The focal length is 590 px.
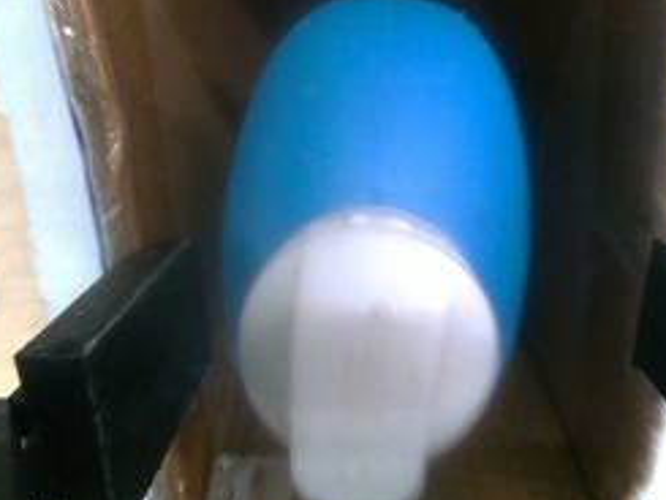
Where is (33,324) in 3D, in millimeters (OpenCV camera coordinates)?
(-154, 39, 313)

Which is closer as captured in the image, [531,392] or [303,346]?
[303,346]

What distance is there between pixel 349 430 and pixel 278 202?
0.120ft

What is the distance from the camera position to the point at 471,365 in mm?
78

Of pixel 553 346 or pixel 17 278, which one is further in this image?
pixel 17 278

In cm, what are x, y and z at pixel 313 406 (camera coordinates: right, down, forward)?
(-0.3, 2.2, 8.1)

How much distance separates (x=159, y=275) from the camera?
83 mm

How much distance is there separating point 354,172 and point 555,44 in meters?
0.08

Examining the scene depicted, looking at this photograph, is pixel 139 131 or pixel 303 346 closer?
pixel 303 346

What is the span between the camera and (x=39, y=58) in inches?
10.21

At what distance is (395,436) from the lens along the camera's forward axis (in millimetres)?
82

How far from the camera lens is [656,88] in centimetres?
9.3

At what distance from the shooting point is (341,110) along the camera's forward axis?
9.4 cm

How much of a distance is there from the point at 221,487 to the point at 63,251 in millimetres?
189

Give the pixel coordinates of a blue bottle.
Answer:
[387,172]

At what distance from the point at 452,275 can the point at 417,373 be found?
14 mm

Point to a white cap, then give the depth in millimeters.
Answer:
(368, 365), 78 millimeters

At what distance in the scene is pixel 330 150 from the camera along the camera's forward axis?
9.3cm

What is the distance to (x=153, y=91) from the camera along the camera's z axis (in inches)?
4.66
